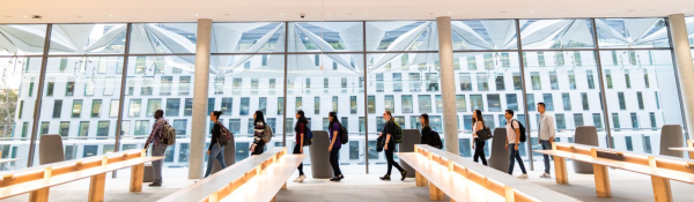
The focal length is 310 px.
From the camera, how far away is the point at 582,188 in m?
4.57

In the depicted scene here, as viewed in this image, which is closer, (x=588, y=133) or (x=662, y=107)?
(x=588, y=133)

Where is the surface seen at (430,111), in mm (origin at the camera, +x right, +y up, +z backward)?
(1916, -238, -7141)

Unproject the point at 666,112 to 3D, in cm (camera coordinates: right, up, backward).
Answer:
(718, -26, -702)

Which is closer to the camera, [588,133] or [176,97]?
[588,133]

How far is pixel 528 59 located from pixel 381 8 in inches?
144

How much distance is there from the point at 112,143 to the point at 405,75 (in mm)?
6571

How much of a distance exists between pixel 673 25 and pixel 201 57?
10438 millimetres

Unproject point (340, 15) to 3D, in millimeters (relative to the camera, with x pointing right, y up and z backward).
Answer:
(-139, 1872, -6836)

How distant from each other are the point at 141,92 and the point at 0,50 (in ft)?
11.3

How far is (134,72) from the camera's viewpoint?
6984mm

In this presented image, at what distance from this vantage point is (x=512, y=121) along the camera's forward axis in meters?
5.36

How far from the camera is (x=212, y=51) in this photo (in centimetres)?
714

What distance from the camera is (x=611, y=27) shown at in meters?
7.34

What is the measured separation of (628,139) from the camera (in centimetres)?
697

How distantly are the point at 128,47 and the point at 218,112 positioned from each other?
12.0 ft

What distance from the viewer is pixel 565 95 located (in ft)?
23.6

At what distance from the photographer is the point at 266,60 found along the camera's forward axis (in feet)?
23.6

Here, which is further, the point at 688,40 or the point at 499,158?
the point at 688,40

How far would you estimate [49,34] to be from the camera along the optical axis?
23.0ft

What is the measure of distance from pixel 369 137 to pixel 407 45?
2.36m
